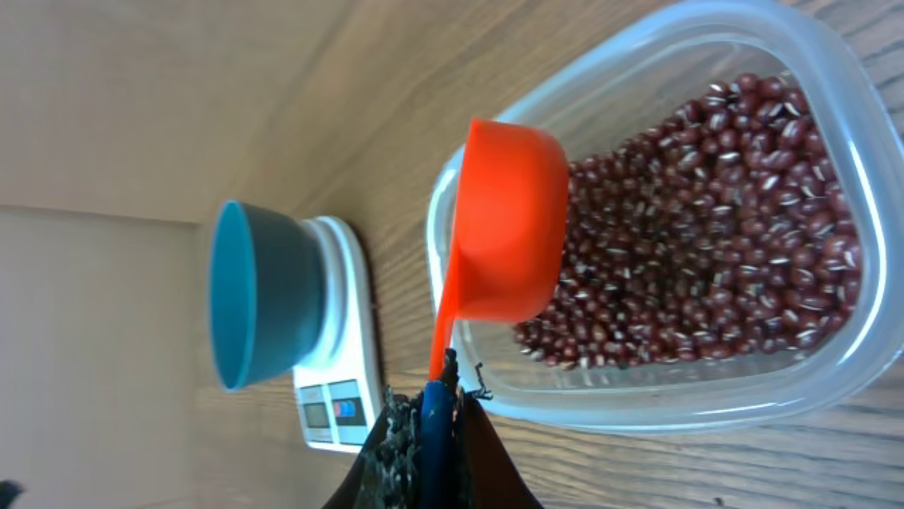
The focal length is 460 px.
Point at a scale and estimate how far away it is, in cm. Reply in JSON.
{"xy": [336, 372], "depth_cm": 40.7}
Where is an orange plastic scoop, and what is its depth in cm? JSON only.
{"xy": [513, 178], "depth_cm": 11.8}
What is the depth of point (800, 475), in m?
0.162
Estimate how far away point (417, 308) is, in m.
0.353
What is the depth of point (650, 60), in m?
0.141
